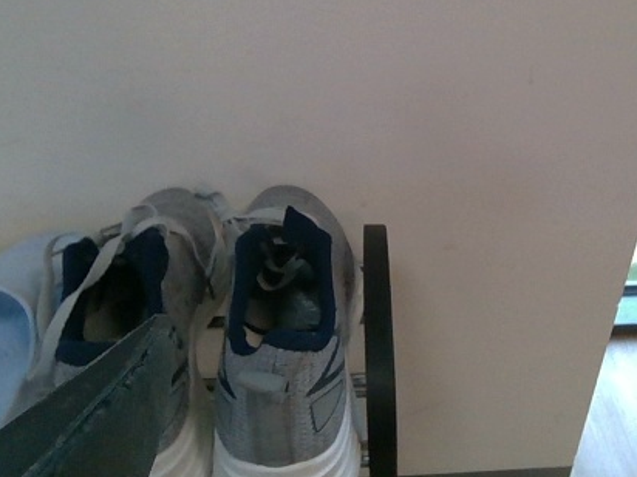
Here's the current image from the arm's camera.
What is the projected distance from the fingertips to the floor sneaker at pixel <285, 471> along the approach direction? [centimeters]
About 14.5cm along the axis.
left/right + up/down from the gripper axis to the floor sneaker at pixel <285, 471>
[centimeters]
You'd move 6.2cm to the left and 23.4cm down.
